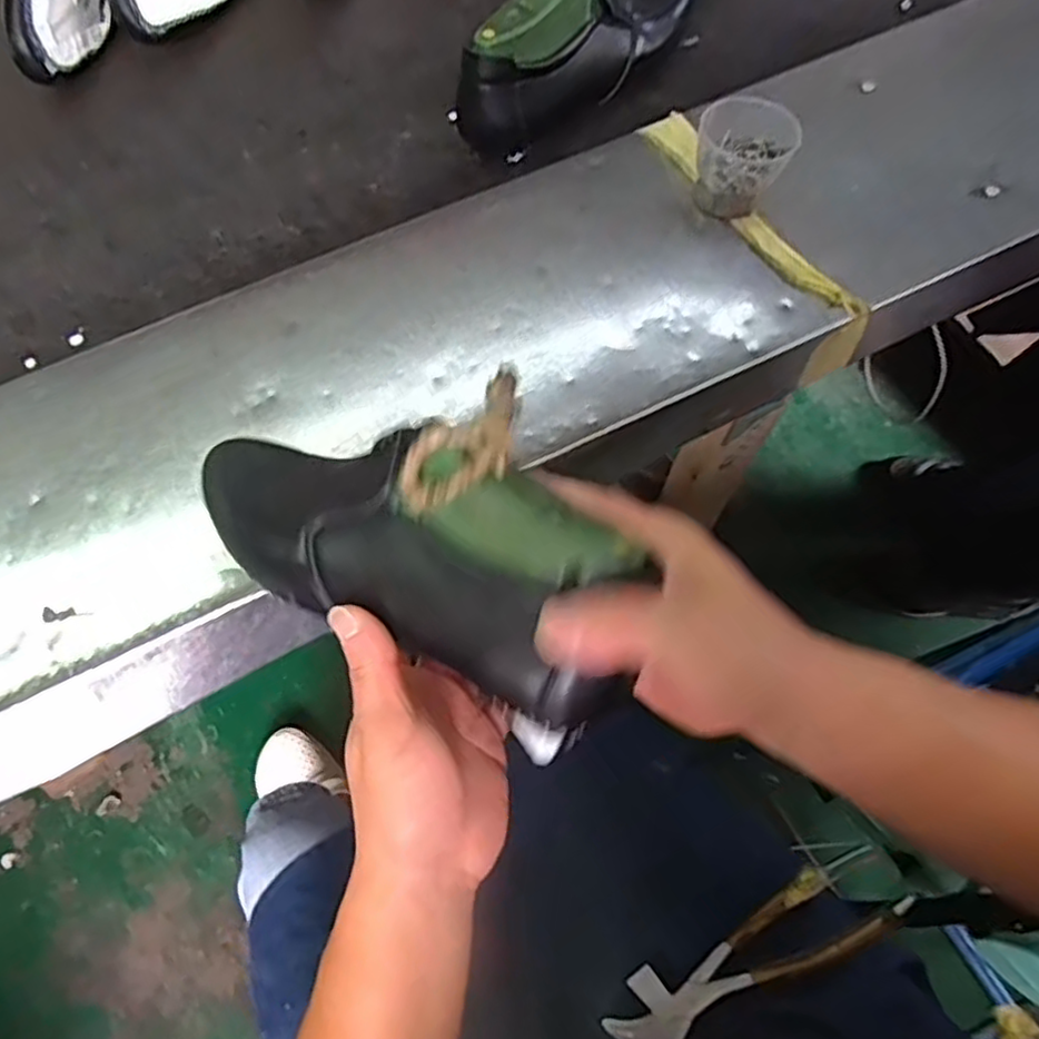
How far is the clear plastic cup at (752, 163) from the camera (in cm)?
50.2
